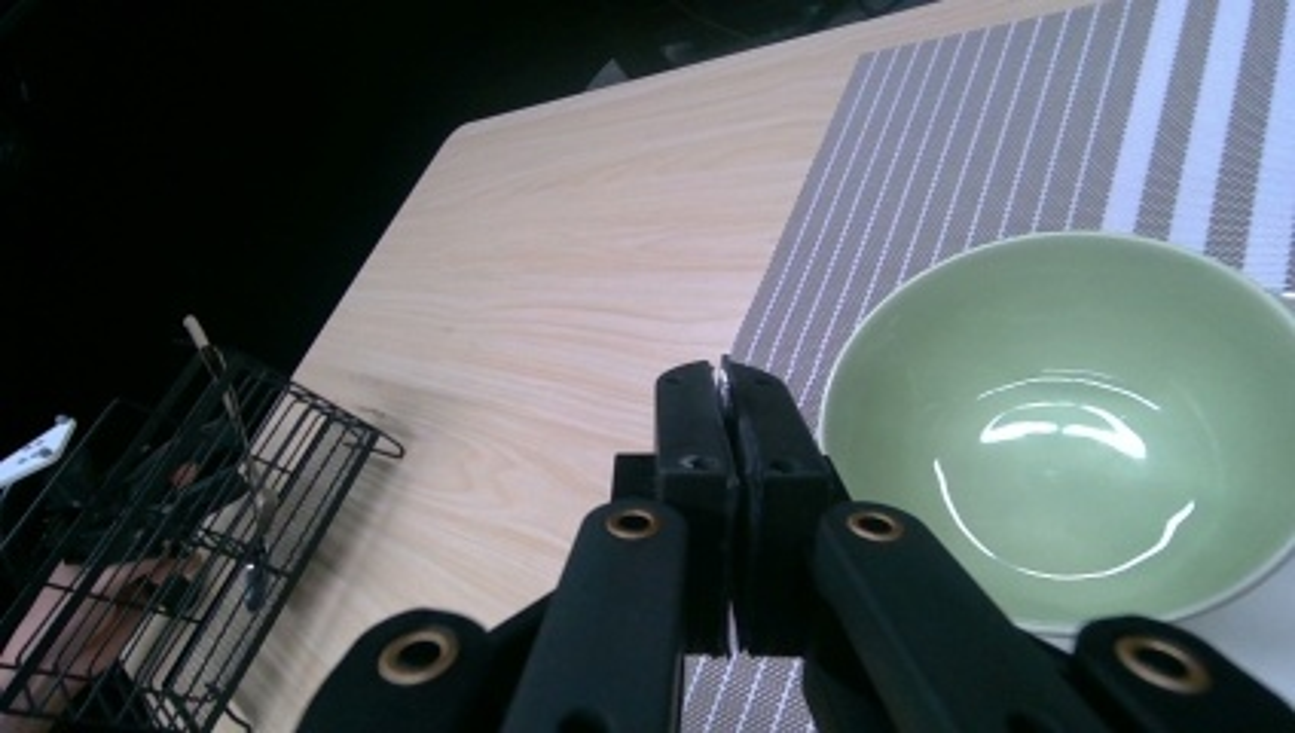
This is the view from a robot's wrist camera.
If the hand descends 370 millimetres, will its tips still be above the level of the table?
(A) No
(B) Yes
A
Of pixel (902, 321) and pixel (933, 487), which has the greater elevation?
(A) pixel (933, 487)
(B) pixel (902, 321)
B
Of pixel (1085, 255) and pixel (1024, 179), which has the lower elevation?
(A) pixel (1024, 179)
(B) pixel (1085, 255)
A
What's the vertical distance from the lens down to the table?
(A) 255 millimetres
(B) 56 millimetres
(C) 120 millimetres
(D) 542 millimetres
A
